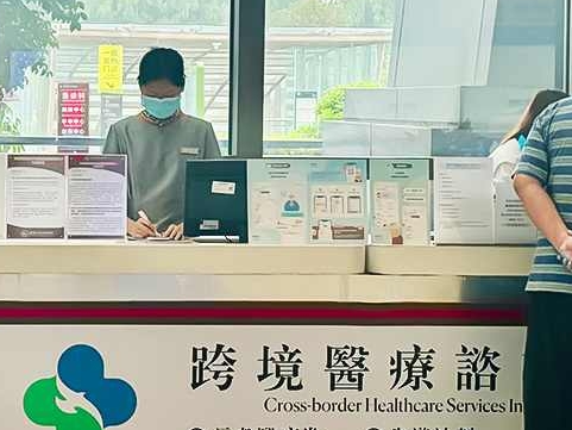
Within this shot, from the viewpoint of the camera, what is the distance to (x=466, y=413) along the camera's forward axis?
5416 millimetres

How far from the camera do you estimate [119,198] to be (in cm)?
543

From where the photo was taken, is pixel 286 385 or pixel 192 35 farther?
pixel 192 35

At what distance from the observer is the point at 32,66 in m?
7.51

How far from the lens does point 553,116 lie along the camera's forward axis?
502 centimetres

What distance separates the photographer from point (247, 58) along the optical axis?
7.51 meters

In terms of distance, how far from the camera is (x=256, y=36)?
7502 millimetres

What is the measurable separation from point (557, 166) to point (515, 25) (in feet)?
9.50

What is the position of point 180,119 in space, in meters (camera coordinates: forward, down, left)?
(6.37, -0.39, 0.43)

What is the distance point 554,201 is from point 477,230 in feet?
1.66

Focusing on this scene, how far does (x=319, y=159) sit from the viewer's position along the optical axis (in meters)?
5.40

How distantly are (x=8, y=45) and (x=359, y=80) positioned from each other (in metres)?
1.72

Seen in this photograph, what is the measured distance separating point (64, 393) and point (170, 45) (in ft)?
8.96

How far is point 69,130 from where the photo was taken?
7.55 meters

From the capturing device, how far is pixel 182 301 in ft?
17.4

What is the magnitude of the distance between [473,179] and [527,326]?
1.91ft

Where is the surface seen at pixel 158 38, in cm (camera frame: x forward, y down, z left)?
(755, -86, 62)

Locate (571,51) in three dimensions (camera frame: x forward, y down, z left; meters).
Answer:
(7.69, -0.82, -1.43)

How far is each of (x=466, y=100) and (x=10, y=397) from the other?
10.7 ft

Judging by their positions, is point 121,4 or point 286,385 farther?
point 121,4

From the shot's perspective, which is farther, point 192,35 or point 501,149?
point 192,35
